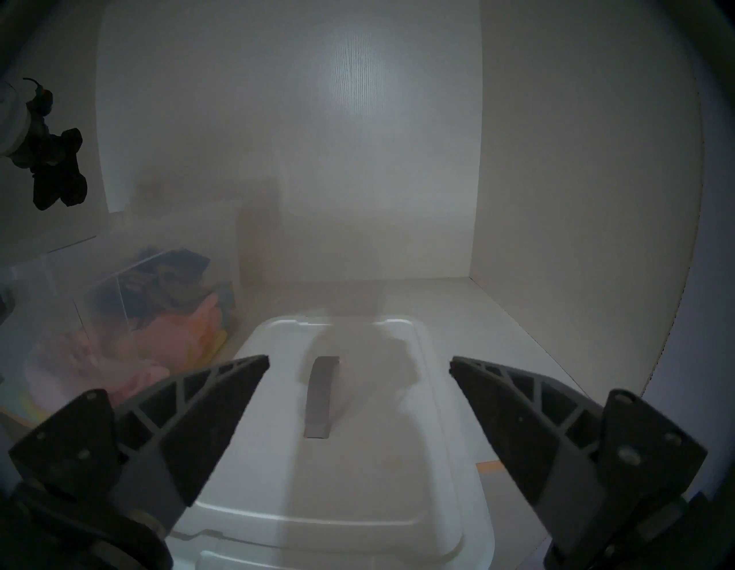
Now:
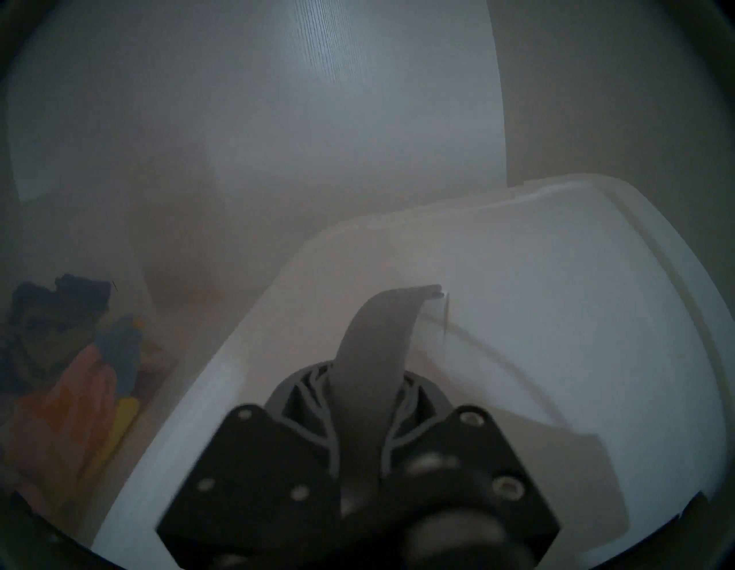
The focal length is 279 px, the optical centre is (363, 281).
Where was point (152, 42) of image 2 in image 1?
[253, 97]
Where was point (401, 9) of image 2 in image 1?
[423, 118]
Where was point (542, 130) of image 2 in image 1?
[495, 213]
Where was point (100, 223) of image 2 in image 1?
[183, 213]
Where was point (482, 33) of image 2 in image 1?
[473, 140]
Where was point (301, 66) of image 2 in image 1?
[353, 145]
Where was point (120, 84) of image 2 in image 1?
[223, 119]
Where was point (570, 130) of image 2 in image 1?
[508, 218]
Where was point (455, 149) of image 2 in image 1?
[442, 214]
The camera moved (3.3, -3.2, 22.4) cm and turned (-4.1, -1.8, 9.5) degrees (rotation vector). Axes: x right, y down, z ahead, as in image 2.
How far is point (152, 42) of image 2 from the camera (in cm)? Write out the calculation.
In image 1: (253, 97)
Lens distortion: too large to triangulate
Depth by eye ≈ 32.2 cm
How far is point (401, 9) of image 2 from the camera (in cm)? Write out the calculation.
In image 1: (423, 118)
Lens distortion: too large to triangulate
Depth by eye ≈ 33.3 cm
